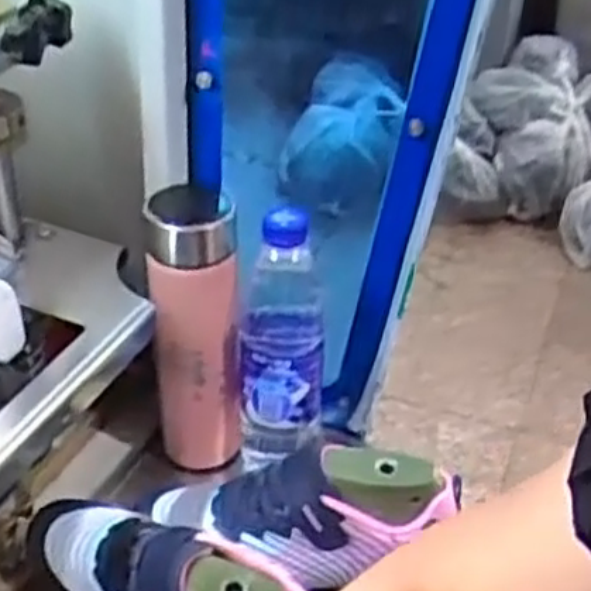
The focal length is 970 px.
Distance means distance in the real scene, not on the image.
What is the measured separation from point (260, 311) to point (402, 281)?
0.117 m

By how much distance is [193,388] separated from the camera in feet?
2.411

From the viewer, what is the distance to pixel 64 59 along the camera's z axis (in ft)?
2.262

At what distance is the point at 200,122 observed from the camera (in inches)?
29.61

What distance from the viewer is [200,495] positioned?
0.713 meters

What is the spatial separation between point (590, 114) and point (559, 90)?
11.8cm

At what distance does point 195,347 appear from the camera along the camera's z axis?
71.0 centimetres

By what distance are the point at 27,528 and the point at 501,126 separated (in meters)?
2.360

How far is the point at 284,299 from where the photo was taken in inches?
28.69

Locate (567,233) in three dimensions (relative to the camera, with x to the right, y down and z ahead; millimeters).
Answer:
(701, -159, 2521)

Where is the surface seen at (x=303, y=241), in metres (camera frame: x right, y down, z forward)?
(0.006, -0.036, 0.666)

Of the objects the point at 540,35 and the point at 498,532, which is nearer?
the point at 498,532

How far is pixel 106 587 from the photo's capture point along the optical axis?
24.95 inches

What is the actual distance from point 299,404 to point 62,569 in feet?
0.670

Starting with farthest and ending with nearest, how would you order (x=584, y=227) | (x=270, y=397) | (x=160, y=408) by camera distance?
1. (x=584, y=227)
2. (x=160, y=408)
3. (x=270, y=397)

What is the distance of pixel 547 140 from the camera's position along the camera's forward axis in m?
2.601

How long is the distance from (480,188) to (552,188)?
205mm

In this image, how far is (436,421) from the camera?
2.110 m

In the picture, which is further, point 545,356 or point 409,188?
point 545,356

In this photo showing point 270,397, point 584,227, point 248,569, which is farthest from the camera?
point 584,227

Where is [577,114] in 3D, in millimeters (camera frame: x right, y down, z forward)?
(738, -472, 2577)

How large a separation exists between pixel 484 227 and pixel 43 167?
208.9 centimetres
